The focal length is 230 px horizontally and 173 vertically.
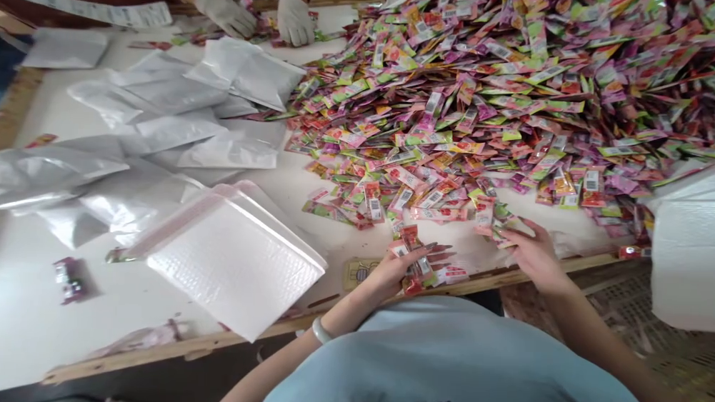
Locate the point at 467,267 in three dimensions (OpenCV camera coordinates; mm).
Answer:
(210, 169, 408)

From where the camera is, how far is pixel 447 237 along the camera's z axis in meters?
0.44

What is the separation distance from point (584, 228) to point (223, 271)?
0.68m

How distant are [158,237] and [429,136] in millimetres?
527

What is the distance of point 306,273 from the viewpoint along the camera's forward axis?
14.84 inches

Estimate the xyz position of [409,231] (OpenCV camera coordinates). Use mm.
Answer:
(87, 66, 363)

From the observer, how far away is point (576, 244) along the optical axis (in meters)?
0.38

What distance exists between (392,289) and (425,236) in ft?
0.53

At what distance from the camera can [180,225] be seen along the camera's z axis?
451 millimetres

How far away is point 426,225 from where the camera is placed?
1.481ft

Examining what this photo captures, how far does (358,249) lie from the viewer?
45.5cm

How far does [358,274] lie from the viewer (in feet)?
1.40

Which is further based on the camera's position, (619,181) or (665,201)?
(619,181)

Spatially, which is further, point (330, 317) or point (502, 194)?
point (502, 194)

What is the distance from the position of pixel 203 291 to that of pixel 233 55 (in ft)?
2.03

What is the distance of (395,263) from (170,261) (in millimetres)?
365

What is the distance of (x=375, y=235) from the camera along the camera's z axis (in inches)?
18.01

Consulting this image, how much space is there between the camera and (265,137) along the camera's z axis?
0.56 m

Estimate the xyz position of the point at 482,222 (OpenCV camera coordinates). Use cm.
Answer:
(23.3, 5.3, 38.9)

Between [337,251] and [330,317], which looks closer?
[330,317]

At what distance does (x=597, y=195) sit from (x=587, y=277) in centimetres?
31.5
